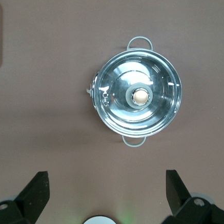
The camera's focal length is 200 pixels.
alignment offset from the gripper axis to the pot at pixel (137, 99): right: 0.056 m, up: 0.028 m
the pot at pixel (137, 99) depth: 0.489 m
